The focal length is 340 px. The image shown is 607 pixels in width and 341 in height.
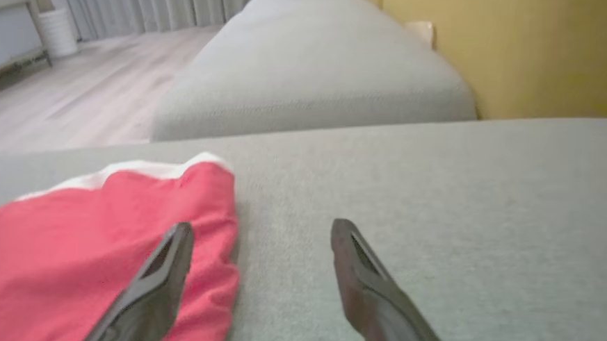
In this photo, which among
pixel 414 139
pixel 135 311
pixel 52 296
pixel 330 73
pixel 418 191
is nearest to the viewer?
pixel 135 311

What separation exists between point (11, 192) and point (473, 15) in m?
0.731

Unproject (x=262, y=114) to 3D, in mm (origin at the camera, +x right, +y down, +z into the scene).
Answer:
(-67, -89, 564)

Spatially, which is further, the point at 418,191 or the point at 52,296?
the point at 418,191

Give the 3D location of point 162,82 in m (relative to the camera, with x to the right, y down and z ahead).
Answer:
(-0.792, -0.494, 1.894)

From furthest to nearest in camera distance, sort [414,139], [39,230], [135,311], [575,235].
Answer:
[414,139] > [575,235] > [39,230] > [135,311]

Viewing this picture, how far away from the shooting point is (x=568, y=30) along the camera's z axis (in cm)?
46.7

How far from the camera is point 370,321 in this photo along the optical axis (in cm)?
7.8

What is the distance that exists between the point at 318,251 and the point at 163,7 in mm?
3838

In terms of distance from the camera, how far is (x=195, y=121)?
0.566m

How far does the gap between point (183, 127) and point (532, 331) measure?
529mm

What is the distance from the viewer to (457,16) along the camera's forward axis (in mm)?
720

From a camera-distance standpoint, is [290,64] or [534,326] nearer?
[534,326]

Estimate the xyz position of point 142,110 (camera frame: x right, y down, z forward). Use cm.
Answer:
(-74.1, -28.2, 153.7)

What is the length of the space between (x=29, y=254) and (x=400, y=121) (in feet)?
1.694

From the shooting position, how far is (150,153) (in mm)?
344

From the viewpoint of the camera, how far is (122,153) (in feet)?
1.161

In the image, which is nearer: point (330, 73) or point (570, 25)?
point (570, 25)

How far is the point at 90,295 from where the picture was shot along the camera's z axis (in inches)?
5.96

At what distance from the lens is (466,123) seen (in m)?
0.363

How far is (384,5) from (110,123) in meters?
1.215

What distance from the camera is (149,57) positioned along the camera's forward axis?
8.189 ft

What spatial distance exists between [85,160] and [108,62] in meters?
2.617
